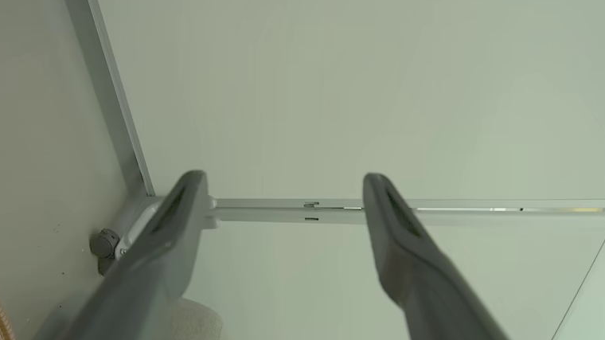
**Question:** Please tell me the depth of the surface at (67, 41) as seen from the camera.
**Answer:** 0.733 metres

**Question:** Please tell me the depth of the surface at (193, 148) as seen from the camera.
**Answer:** 0.895 metres

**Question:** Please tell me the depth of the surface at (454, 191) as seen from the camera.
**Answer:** 0.944 metres

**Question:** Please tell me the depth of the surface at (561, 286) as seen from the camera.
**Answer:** 1.105 metres

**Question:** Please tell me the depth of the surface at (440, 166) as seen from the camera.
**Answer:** 0.904 metres

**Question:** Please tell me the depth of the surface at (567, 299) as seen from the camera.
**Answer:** 1.138 metres

